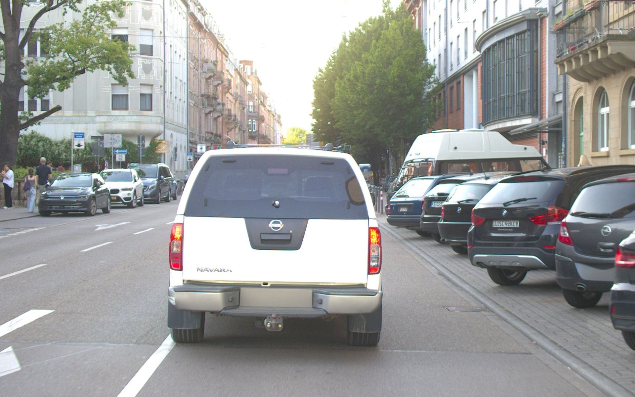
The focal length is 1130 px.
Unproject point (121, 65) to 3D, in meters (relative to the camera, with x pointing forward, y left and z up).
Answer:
(61.11, 10.46, 6.90)

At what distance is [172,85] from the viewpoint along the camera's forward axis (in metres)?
77.4

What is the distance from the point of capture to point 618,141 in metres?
33.4

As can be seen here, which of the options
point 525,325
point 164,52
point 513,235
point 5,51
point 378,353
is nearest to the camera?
point 378,353

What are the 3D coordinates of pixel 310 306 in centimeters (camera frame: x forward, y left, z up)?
(883, 4, -86)

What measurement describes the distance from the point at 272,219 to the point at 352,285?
802 millimetres

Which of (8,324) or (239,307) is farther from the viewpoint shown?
(8,324)

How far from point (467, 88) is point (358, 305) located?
6346cm

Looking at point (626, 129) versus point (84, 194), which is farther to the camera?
point (84, 194)

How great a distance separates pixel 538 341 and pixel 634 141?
69.5 feet

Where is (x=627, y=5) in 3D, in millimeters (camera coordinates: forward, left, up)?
(31159, -8573, 5166)

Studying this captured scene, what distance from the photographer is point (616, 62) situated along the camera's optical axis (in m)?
30.3

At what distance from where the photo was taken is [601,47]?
3013cm

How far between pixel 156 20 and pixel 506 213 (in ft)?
206

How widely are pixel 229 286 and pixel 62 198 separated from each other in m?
29.4

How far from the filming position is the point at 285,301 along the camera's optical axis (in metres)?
8.83

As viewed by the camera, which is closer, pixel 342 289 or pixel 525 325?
pixel 342 289

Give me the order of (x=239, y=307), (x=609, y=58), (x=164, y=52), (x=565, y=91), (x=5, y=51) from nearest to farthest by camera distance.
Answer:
1. (x=239, y=307)
2. (x=609, y=58)
3. (x=565, y=91)
4. (x=5, y=51)
5. (x=164, y=52)

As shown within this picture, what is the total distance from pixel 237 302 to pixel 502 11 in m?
49.5

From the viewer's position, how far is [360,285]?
8835mm

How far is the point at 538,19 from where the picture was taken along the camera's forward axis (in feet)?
144

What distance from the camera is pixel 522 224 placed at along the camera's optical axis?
1430 centimetres

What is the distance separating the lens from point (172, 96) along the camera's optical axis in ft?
254
